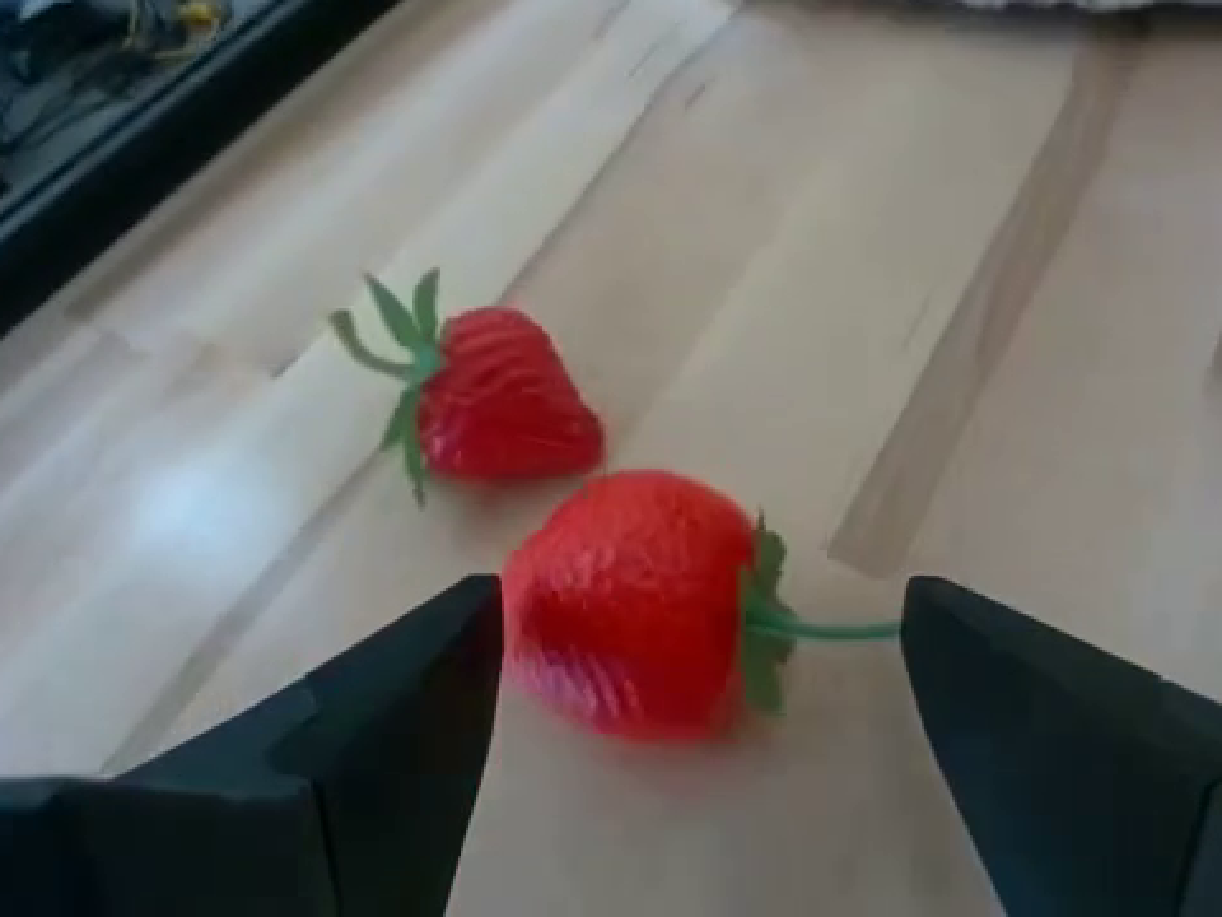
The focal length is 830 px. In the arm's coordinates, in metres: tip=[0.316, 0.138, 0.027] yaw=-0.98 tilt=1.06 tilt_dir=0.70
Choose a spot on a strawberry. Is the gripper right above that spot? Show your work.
Strawberry: pixel (490, 421)
Going straight down, the gripper lands at: (706, 611)
Error right in the picture: about -0.036 m
Error up in the picture: about 0.043 m
Picture right, in the arm's axes = (cos(yaw), sin(yaw)) = (cos(-0.98), sin(-0.98)) = (0.557, -0.830)
Picture up, in the arm's axes = (-sin(yaw), cos(yaw)) = (0.830, 0.557)
Move = error right * picture right + error up * picture up = -0.036 * (0.557, -0.830) + 0.043 * (0.830, 0.557) = (0.016, 0.054) m
Target = tip + move = (0.316, 0.138) + (0.016, 0.054) = (0.332, 0.192) m
Distance to move = sqrt(0.016^2 + 0.054^2) = 0.056 m
Lined up (within 0.02 m)? 0.056 >= 0.02, so no
